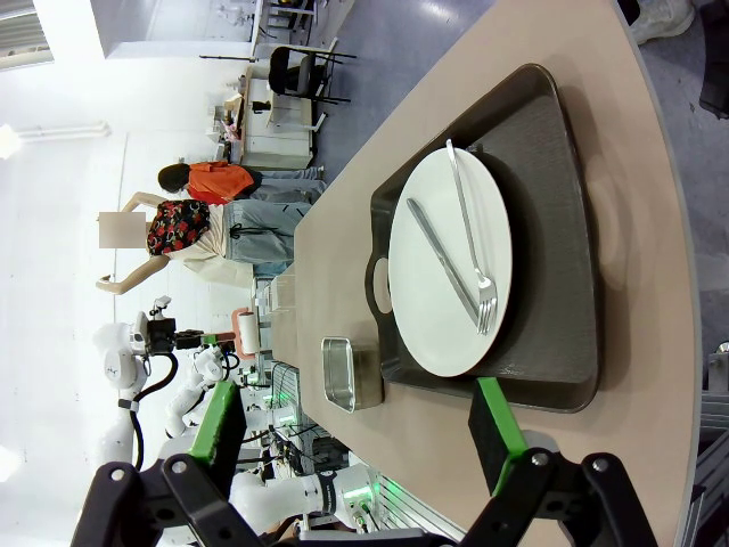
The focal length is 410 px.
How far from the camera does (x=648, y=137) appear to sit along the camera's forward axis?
0.762ft

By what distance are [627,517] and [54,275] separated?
5.26 meters

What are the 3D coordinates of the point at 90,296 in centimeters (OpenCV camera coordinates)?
(-315.7, 19.5, 400.8)

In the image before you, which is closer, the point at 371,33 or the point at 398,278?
the point at 398,278

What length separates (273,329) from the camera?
2.91 meters

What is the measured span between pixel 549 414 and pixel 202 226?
6.011ft

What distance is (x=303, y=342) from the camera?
4.003 feet

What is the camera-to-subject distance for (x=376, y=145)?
69.2cm

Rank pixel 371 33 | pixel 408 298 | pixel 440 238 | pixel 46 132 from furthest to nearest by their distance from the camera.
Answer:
1. pixel 46 132
2. pixel 371 33
3. pixel 408 298
4. pixel 440 238

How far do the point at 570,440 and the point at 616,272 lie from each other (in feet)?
0.48

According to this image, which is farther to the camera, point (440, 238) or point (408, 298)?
point (408, 298)

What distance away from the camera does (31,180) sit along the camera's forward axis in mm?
3720

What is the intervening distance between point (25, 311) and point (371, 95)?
174.97 inches

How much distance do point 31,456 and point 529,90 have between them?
5.73 m

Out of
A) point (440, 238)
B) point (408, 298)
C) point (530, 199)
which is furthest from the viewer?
point (408, 298)

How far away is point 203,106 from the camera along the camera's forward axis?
446.5 cm

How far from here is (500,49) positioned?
378 millimetres

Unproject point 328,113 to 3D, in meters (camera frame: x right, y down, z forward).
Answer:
(-0.367, -1.635, 3.833)

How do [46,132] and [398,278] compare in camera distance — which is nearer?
[398,278]

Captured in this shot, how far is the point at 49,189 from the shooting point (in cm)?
383.1

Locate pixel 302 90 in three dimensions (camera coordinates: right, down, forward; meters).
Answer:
(-0.553, -1.645, 3.313)

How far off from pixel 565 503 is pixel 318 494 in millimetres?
1086

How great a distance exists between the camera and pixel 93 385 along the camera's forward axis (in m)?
3.94
